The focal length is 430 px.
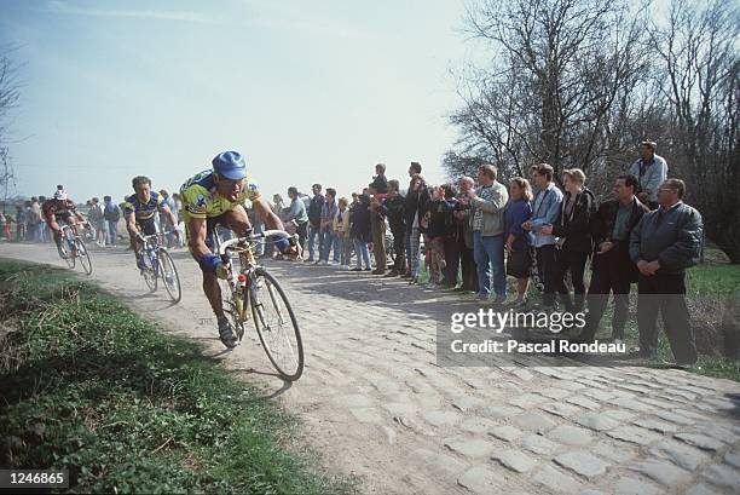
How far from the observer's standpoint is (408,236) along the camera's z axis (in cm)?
1024

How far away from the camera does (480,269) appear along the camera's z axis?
8141mm

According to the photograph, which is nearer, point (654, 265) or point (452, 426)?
point (452, 426)

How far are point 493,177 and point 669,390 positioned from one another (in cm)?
452

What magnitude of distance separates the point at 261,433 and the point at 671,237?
4836 millimetres

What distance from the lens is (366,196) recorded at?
11.9 metres

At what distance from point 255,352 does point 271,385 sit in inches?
40.9

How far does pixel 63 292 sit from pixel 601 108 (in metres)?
12.3

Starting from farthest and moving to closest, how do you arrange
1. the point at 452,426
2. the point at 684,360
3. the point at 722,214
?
the point at 722,214, the point at 684,360, the point at 452,426

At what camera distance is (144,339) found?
206 inches

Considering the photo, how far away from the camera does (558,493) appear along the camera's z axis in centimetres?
277

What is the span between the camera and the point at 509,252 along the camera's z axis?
719cm

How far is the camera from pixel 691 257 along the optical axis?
4762mm

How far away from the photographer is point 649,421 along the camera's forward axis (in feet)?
11.9

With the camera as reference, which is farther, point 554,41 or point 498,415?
point 554,41

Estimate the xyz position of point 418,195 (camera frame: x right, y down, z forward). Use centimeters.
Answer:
(108, -115, 946)

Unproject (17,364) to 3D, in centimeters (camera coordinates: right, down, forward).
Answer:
(-365, 121, 442)

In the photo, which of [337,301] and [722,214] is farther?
[722,214]

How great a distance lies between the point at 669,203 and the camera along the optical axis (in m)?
5.01

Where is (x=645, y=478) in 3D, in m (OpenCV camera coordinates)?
(1.86, 1.57, 2.90)

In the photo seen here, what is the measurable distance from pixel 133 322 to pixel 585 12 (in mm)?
12293

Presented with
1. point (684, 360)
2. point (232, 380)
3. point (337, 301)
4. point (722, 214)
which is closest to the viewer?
point (232, 380)

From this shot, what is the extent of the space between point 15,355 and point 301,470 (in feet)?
12.5
